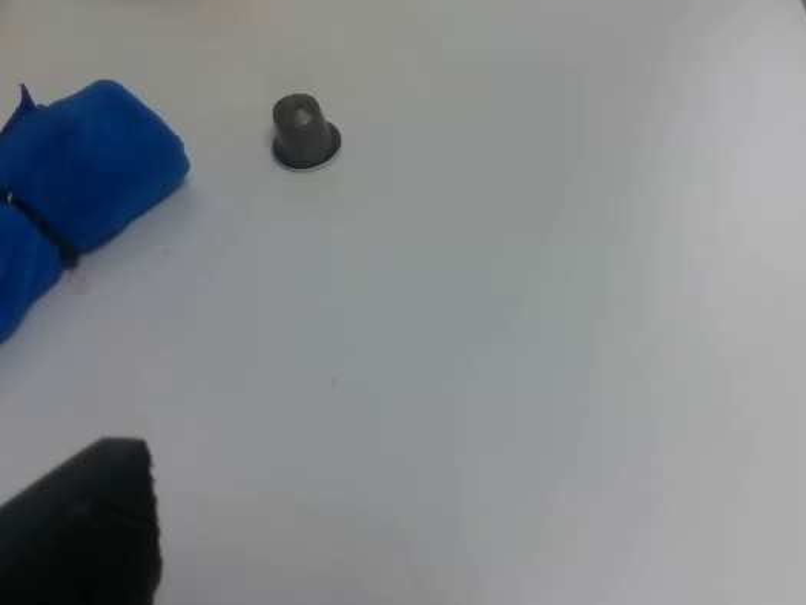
What's the minimum gripper opening that fits around the small grey cap? A rough figure will do. Use a full sentence.
A gripper closing on the small grey cap needs an opening of about 3 cm.
Kindly provide the distance between the rolled blue cloth at (69, 195) and the small grey cap at (303, 134). A rough figure will do. Use a full sentence.
The rolled blue cloth and the small grey cap sit about 11 cm from each other.
Compute the depth of the small grey cap in camera coordinates. A rough figure will do. Use a full sentence.
The camera is separated from the small grey cap by 46 cm.
